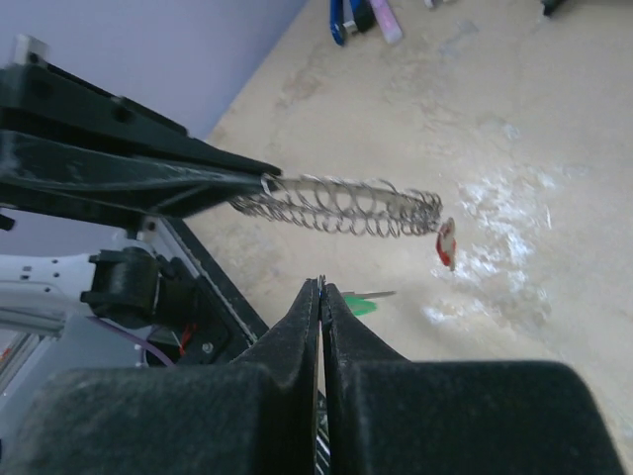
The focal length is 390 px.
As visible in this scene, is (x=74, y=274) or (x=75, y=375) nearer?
(x=75, y=375)

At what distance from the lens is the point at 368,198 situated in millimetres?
219

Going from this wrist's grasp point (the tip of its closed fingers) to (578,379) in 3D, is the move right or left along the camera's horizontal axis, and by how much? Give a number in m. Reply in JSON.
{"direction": "right", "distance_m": 0.023}

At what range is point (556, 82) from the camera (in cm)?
40.3

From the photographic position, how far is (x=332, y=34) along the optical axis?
0.592 m

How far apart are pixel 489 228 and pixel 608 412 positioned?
0.180 meters

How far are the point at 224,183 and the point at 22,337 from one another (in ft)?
2.923

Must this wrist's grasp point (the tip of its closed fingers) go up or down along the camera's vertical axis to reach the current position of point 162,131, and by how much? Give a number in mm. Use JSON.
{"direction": "up", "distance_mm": 72}

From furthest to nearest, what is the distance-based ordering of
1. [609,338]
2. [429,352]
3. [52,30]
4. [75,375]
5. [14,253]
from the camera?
[14,253]
[52,30]
[429,352]
[609,338]
[75,375]

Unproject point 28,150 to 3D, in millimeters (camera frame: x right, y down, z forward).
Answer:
(-128, -40, 166)

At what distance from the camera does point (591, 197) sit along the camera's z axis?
0.348 metres

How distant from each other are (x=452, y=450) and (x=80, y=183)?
0.196 metres

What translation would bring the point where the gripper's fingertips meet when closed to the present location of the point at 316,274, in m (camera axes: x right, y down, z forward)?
(-0.006, 0.023, 0.330)

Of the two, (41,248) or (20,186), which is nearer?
(20,186)

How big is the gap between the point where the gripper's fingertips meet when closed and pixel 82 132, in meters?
0.132

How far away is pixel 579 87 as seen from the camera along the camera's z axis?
1.276 feet

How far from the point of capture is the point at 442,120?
463 mm

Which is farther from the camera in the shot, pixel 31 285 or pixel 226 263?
pixel 226 263

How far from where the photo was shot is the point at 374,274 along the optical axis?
438 millimetres

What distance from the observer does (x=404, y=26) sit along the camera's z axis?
554 millimetres

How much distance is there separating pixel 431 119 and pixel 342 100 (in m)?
0.152

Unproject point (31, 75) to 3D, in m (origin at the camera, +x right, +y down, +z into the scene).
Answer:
(-0.126, -0.072, 0.165)

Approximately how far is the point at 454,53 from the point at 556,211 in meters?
0.251

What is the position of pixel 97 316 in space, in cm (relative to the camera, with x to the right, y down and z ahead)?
(-26.7, 8.7, 45.5)

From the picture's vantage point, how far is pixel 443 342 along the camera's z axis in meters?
0.372

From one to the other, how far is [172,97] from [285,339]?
0.703 metres

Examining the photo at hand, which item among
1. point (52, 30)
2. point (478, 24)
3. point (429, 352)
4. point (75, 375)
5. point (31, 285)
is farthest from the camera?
point (52, 30)
